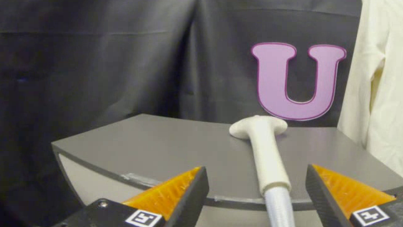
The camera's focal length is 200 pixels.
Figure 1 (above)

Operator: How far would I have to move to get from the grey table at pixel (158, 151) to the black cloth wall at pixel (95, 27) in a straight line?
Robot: It comes to 16.1 inches.
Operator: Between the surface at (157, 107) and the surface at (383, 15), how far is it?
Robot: It comes to 25.4 inches.
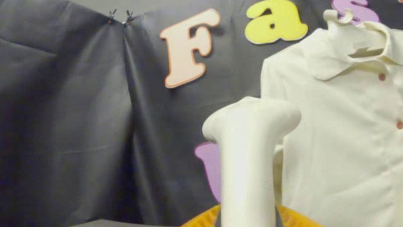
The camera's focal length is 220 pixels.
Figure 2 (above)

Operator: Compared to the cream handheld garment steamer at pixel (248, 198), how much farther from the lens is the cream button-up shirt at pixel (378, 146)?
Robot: Approximately 5.2 inches.
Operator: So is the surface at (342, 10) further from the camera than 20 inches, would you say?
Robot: yes
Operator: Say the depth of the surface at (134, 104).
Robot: About 32.2 inches from the camera.
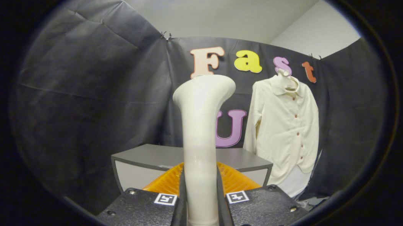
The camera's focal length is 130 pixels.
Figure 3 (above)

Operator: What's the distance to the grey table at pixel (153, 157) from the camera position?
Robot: 15.4 inches or so.
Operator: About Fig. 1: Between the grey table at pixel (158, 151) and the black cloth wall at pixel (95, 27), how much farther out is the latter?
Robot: 5.1 inches, approximately.
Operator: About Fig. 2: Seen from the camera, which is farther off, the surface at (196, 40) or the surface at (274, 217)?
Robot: The surface at (196, 40) is the farther one.
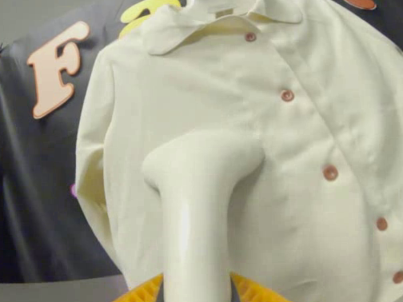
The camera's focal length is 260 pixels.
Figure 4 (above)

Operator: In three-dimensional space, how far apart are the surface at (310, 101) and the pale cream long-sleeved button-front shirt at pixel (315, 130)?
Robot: Around 1.6 inches, point to point.
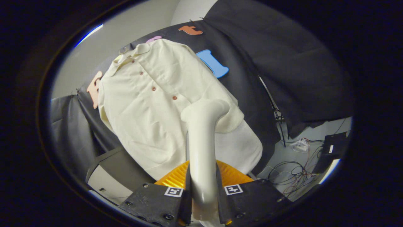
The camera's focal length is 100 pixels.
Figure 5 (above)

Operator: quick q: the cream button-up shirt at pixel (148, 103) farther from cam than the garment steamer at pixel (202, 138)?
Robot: yes
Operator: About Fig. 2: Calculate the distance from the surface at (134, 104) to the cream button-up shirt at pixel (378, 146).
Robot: It comes to 30.9 inches.
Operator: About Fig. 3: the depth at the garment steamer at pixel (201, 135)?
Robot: I'd estimate 5.1 inches.
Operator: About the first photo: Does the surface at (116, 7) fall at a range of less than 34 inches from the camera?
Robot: yes
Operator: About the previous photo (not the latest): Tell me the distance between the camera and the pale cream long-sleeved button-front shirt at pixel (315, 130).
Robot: About 9.9 inches from the camera.
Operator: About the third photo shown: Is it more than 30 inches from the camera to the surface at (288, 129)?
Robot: no
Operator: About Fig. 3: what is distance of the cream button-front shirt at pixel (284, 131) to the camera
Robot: About 18.9 inches.
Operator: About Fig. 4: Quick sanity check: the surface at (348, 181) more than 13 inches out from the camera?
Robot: no
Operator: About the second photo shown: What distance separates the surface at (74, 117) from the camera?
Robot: Approximately 25.8 inches.
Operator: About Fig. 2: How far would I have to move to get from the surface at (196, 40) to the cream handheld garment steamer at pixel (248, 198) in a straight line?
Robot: About 31.7 inches apart.
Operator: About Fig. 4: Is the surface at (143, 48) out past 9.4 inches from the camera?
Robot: yes
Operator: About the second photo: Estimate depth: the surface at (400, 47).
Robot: Maybe 11.0 inches.
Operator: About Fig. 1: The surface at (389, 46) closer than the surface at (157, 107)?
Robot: yes
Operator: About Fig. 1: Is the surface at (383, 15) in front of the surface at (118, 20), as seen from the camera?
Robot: yes
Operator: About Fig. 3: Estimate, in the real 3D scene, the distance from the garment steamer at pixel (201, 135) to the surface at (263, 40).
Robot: Somewhere around 120.6 inches.
